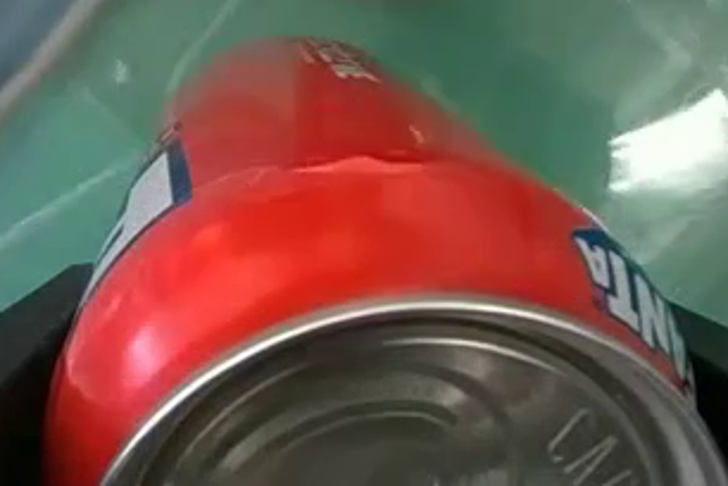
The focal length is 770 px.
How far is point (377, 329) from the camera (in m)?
0.060
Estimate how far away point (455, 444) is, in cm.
6.6
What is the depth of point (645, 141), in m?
0.210
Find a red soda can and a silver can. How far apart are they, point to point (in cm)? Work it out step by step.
Red soda can: pixel (372, 406), depth ≈ 6.4 cm
Silver can: pixel (429, 444), depth ≈ 6.6 cm
Difference in the image plane ≈ 0.7 cm
Depth difference = 6.6 - 6.4 = 0.2 cm
Total distance = √(difference in the image plane² + depth difference²) = √(0.7² + 0.2²) = 0.7 cm
